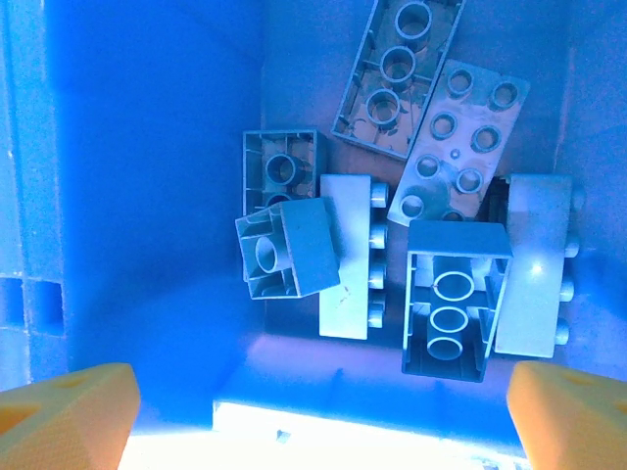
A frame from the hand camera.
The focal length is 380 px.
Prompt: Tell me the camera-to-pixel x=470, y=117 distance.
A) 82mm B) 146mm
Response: B

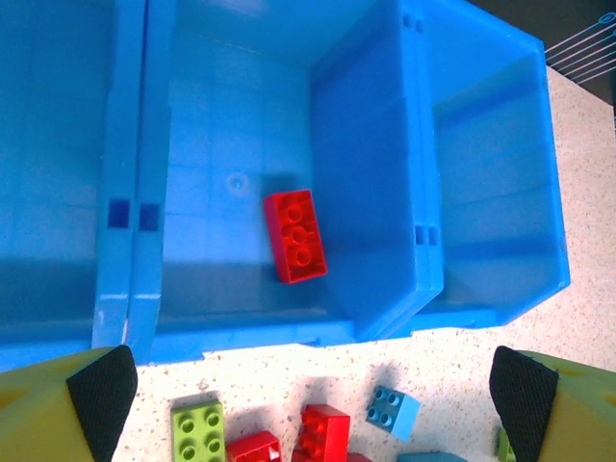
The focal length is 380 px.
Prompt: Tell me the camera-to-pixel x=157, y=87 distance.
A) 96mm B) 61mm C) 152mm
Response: C

